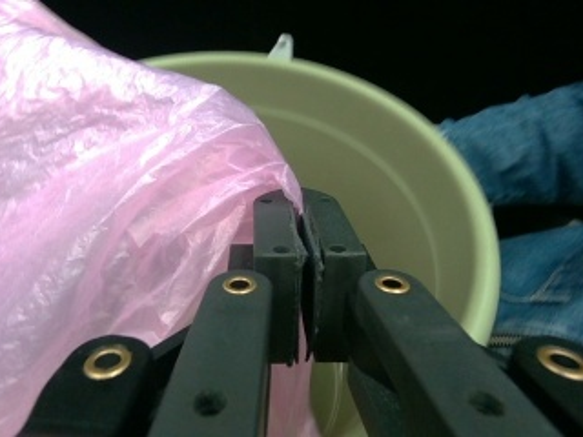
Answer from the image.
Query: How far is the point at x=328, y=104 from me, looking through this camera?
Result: 0.216 metres
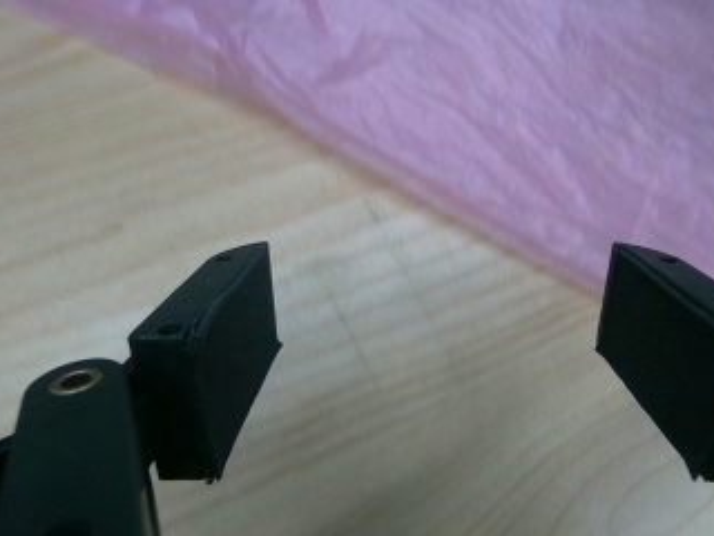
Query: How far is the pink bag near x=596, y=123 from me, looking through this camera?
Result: 0.168 metres
